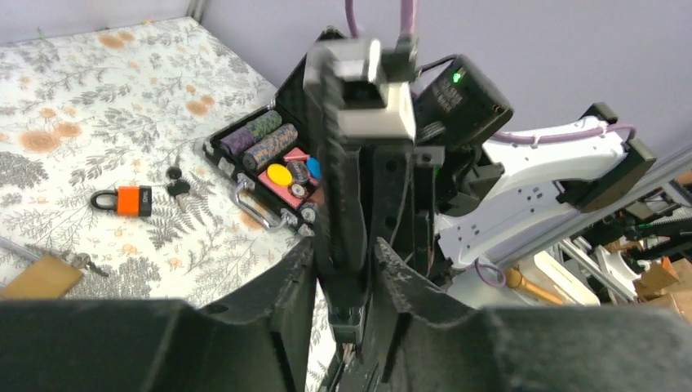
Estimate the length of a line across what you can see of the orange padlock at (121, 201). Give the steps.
Physical size: about 4.2 cm
Opposite edges: (121, 186), (121, 215)
Apparent size = 215 - 186 = 29 px
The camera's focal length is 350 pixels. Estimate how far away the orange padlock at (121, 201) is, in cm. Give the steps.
Depth = focal length * physical size / apparent size = 350 * 4.2 / 29 = 50.7 cm
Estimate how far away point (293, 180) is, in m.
0.682
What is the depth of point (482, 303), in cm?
81.5
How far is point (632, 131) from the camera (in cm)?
42.4
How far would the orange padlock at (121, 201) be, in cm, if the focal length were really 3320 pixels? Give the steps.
Depth = focal length * physical size / apparent size = 3320 * 4.2 / 29 = 480.8 cm
